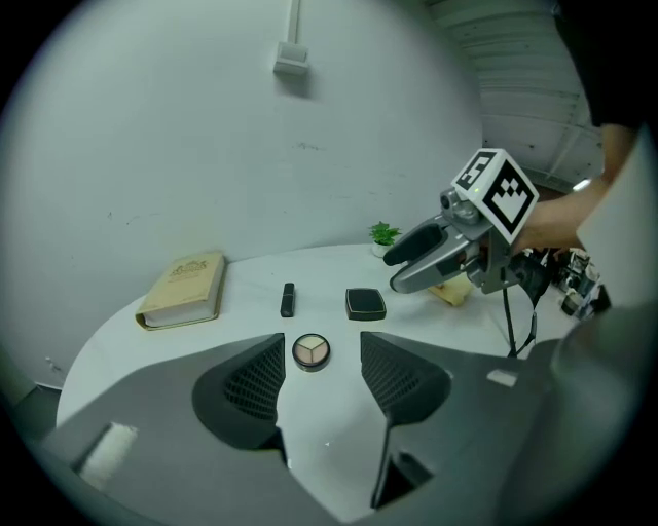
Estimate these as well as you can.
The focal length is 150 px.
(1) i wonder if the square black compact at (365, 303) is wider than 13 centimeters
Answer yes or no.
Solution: no
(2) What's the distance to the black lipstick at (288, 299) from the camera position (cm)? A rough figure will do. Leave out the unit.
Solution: 26
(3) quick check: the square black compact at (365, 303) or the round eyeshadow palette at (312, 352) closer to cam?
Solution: round eyeshadow palette
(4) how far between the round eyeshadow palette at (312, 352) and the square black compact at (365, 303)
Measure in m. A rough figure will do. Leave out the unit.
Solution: 0.12
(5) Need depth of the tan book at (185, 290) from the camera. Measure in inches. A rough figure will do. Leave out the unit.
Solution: 9
